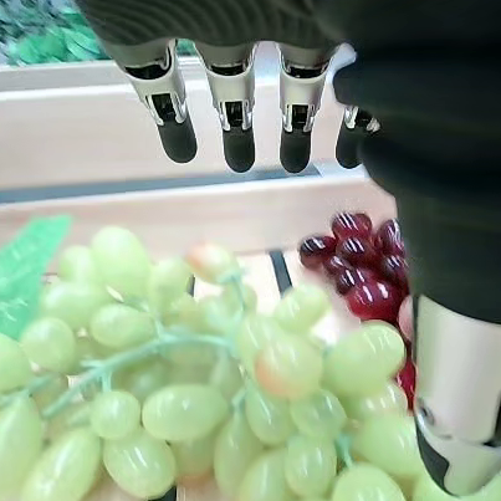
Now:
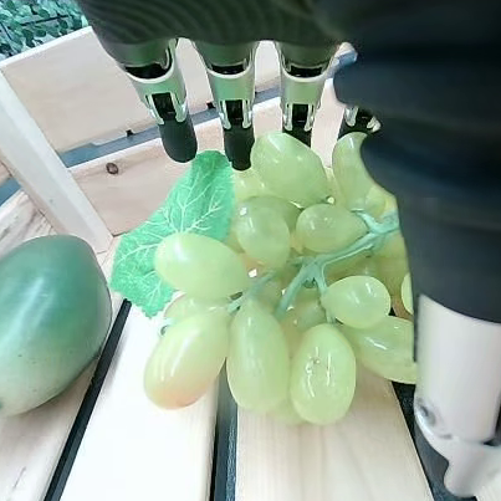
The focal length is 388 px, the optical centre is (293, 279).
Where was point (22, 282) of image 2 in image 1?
out of view
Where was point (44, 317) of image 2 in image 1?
out of view
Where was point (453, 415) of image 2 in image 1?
on the gripper
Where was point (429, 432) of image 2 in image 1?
on the gripper
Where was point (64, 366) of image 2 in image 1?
out of view
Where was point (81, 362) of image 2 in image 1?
out of view
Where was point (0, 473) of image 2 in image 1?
out of view
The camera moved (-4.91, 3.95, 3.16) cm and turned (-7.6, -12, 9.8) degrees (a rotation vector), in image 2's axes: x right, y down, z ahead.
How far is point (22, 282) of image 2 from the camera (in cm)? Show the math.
In image 1: out of view, so can't triangulate
Estimated depth ≈ 20.0 cm
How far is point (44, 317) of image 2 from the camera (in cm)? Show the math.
In image 1: out of view, so can't triangulate
Estimated depth ≈ 18.9 cm
